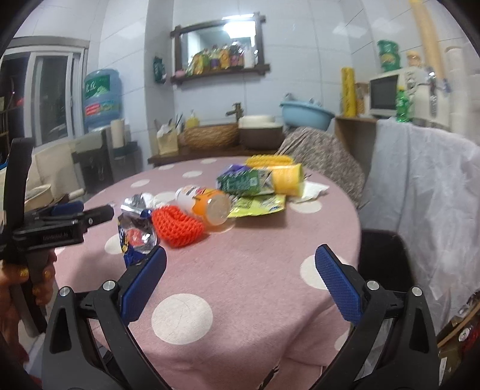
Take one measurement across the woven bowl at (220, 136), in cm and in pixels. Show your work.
Actual size ≈ 13.1 cm
Edges: (210, 125), (212, 148)
Size in the image = √((212 - 210)² + (148 - 125)²) = 23 px
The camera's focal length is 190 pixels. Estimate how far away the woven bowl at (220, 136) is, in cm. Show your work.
Distance from the camera = focal length · actual size / size in the image = 190 · 13.1 / 23 = 108.2 cm
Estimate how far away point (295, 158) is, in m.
0.92
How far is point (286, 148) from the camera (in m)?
0.92
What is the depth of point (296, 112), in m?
0.93
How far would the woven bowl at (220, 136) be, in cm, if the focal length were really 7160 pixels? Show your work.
Distance from the camera = focal length · actual size / size in the image = 7160 · 13.1 / 23 = 4078.1 cm
